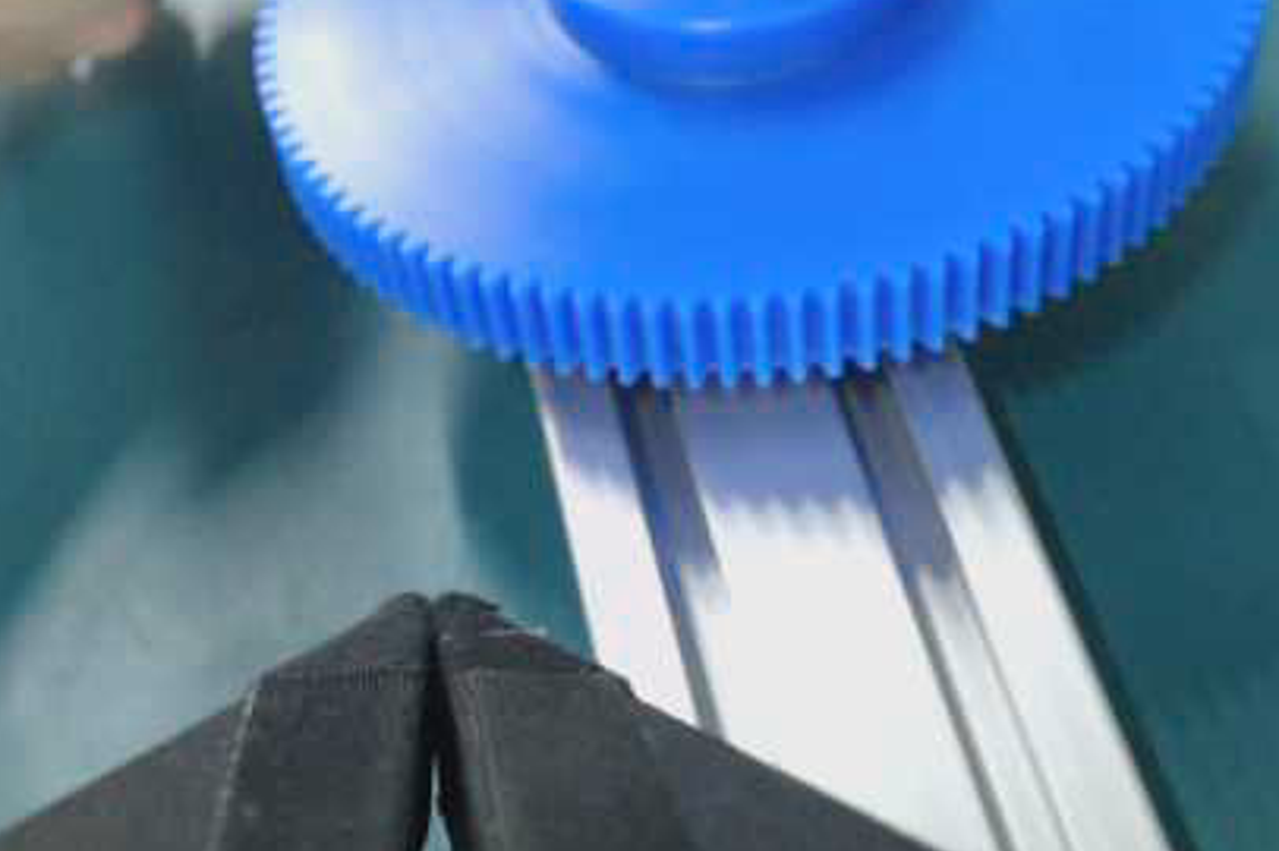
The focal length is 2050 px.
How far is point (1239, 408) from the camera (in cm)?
31.3
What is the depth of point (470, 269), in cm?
28.9
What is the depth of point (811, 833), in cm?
10.4
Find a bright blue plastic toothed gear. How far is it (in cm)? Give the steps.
Position in the image: (628, 137)
Endpoints: (263, 96), (1242, 96)
Span in the image = 1242 − 263 = 979 px
True span ≈ 14.4 cm
Distance from the camera = focal length × true span ÷ span in the image = 2050 × 14.4 ÷ 979 = 30.2 cm
